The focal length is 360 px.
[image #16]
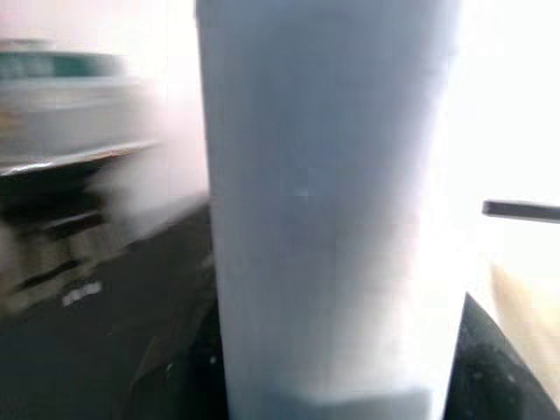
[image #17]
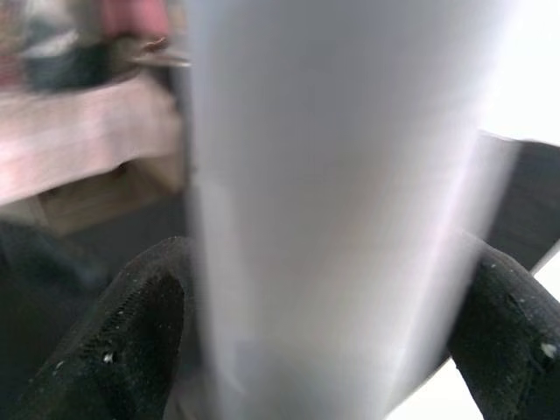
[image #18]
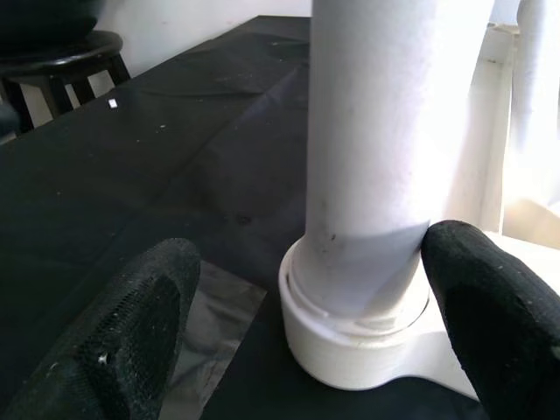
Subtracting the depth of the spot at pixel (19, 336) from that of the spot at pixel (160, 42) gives 27 inches.
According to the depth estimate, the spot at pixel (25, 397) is 2 inches from the camera.
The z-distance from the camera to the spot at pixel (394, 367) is 5 inches.
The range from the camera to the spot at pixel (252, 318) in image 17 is 3 inches.
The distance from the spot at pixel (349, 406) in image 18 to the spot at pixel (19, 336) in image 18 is 6 inches.
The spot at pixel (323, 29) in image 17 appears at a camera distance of 2 inches.
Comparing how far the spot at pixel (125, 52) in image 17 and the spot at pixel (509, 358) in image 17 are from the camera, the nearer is the spot at pixel (509, 358) in image 17.
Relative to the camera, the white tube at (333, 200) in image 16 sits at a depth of 2 inches.
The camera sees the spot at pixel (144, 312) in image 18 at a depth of 3 inches.
